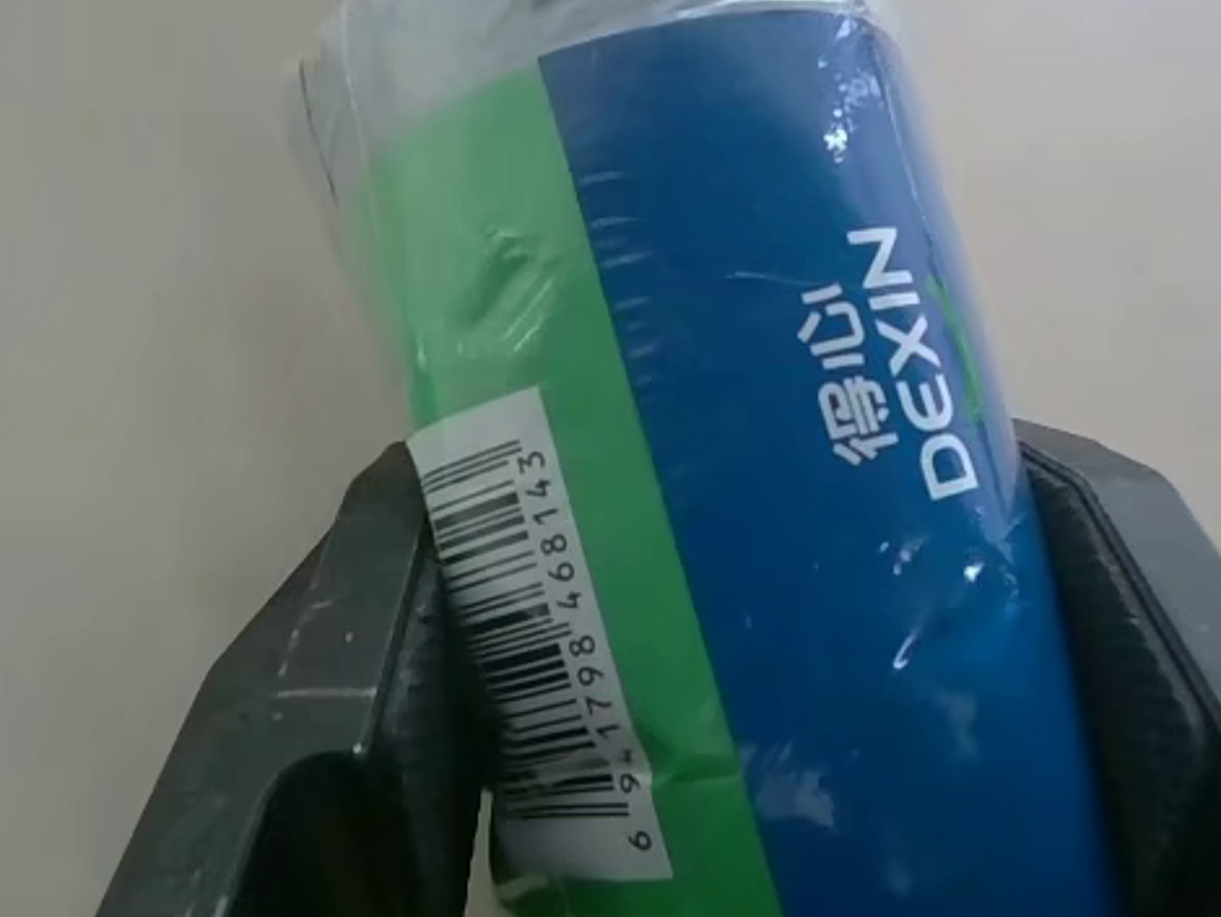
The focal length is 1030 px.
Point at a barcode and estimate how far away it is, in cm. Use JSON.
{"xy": [536, 645], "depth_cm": 6.9}
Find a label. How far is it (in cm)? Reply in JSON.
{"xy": [863, 635], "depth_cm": 6.4}
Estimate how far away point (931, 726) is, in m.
0.063
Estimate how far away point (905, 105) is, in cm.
7.7
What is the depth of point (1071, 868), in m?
0.063
